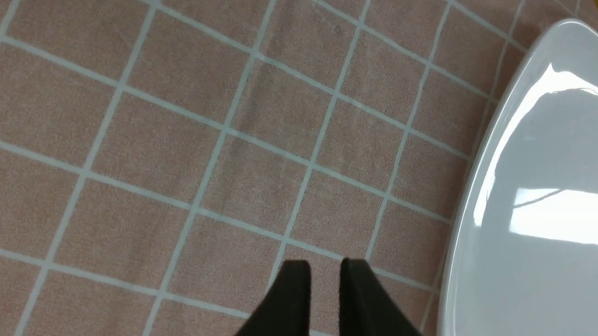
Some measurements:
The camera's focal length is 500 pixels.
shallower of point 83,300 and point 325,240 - point 83,300
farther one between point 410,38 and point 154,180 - point 410,38
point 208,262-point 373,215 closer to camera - point 208,262
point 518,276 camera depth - 0.30 m
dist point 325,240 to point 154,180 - 0.09 m
